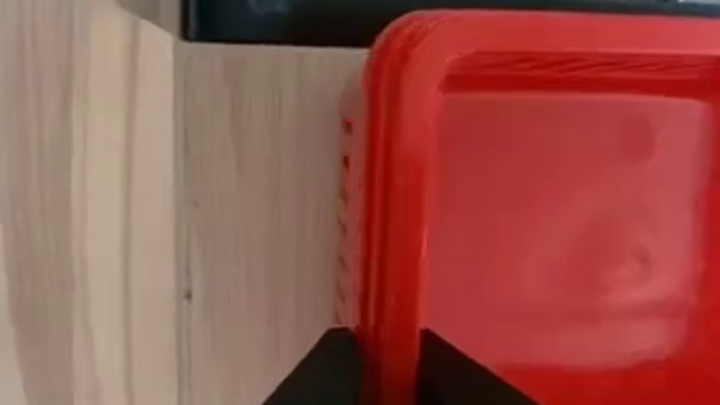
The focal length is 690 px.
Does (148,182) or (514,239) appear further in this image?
(148,182)

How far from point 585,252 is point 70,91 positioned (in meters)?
0.20

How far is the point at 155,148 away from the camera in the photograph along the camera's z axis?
285mm

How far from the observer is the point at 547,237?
0.18 metres

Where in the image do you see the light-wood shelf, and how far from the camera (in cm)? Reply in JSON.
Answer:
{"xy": [77, 233], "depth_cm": 28.2}

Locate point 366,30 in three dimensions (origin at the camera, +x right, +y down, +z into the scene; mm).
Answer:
(1, -29, 118)

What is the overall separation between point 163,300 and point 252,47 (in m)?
0.19

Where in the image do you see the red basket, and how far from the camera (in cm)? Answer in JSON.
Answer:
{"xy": [666, 254], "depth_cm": 19.5}

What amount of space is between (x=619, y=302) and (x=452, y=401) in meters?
0.13

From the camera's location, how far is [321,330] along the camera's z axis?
0.548 ft

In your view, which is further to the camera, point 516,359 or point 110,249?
point 110,249

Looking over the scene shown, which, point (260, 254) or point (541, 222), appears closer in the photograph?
point (260, 254)

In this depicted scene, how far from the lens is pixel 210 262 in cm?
15.2

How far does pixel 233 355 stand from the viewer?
0.528ft

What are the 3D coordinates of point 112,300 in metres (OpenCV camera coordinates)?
(-0.109, 0.043, 0.295)

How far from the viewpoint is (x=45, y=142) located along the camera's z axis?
268mm

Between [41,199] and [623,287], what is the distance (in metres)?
0.22

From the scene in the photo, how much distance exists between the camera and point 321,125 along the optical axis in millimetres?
151

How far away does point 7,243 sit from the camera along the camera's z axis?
0.27 m
